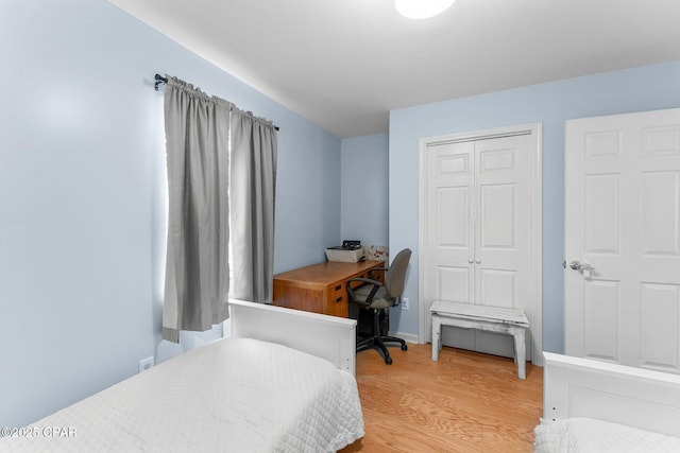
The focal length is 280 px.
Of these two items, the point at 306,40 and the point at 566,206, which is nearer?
the point at 306,40

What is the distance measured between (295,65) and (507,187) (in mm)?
2057

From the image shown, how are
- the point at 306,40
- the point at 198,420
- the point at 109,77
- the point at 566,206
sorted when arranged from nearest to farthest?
the point at 198,420
the point at 109,77
the point at 306,40
the point at 566,206

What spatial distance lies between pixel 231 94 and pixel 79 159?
3.77 ft

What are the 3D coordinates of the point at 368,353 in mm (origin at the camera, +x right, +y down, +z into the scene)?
(262, 1188, 2635)

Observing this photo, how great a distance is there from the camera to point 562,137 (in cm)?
233

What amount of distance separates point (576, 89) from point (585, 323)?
1836 mm

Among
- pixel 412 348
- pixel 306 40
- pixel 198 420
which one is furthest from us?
pixel 412 348

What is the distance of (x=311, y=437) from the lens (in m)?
1.13

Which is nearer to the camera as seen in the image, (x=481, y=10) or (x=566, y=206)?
(x=481, y=10)

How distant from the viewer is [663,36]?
69.1 inches

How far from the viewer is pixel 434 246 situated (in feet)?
9.27

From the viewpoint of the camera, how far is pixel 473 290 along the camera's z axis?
267cm

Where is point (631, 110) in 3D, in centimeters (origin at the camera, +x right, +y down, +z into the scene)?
(219, -87, 212)

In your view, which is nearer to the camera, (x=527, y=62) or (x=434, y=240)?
(x=527, y=62)

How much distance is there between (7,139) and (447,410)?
2.64 meters

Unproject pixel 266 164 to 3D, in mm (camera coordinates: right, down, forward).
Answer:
(-620, -517, 2373)

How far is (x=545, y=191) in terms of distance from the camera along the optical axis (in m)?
2.39

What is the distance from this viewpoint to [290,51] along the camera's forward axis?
1906mm

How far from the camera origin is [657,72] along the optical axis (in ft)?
6.74

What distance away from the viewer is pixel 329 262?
3.36 meters

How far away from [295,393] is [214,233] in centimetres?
118

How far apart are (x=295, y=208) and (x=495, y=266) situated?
2005 millimetres
